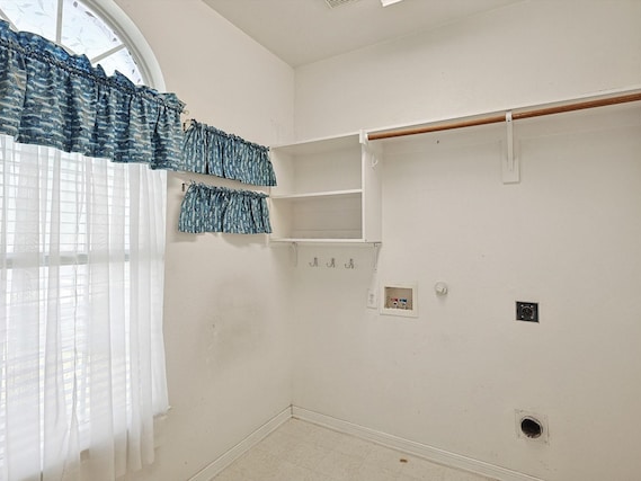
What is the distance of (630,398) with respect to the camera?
174 cm

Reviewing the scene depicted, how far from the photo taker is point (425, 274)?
7.42 ft

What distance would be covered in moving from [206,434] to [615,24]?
3243 mm

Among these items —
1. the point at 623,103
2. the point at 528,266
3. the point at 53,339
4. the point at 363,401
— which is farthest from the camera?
the point at 363,401

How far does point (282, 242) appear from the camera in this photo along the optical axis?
2624 millimetres

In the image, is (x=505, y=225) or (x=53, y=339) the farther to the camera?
(x=505, y=225)

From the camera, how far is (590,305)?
1822 millimetres

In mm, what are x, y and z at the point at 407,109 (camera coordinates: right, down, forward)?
(606, -912, 2346)

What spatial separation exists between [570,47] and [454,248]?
4.22 ft

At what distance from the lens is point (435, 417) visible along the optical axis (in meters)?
2.22

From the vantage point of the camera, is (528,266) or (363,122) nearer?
(528,266)

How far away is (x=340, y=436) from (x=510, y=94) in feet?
8.46

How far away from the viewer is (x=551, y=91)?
1.93m

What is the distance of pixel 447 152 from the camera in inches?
86.5

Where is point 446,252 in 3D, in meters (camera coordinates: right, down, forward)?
(0.82, 0.08, 2.19)

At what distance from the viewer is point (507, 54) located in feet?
6.69

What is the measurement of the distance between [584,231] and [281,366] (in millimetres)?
2219

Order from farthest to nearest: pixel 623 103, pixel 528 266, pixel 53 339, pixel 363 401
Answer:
pixel 363 401 > pixel 528 266 > pixel 623 103 > pixel 53 339

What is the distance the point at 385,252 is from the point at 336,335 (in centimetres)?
76

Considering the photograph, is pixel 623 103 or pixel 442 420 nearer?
pixel 623 103

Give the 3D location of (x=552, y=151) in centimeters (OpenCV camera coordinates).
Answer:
(133, -51, 191)

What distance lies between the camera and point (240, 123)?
2.32 metres

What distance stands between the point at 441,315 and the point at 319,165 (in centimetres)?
144
